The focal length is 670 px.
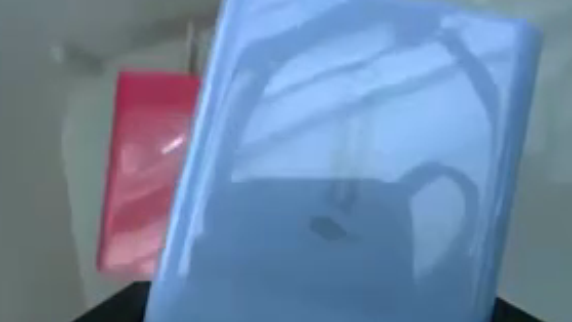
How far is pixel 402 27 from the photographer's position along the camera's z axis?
94mm

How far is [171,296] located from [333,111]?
0.033 m

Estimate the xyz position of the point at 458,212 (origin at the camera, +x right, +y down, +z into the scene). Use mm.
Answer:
(23, 7, 90)

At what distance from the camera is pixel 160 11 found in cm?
18.7

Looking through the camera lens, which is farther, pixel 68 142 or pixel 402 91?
pixel 68 142

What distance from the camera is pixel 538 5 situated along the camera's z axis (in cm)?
17.5

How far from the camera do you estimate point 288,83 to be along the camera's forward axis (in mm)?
92

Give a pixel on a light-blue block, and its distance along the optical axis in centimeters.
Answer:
(345, 191), 9.0 centimeters

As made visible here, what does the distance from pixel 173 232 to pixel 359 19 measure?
0.128 ft

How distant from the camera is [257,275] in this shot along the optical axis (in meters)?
0.087

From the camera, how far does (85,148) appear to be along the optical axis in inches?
8.32

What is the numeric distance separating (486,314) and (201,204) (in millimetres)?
40

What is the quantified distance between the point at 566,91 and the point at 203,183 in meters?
0.117

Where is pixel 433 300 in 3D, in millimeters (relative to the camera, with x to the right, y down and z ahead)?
(19, 18, 87)

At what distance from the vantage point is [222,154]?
90 mm

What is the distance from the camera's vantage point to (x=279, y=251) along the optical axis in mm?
88

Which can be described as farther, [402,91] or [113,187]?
[113,187]

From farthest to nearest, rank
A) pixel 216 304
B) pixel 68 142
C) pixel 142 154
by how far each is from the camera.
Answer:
1. pixel 68 142
2. pixel 142 154
3. pixel 216 304
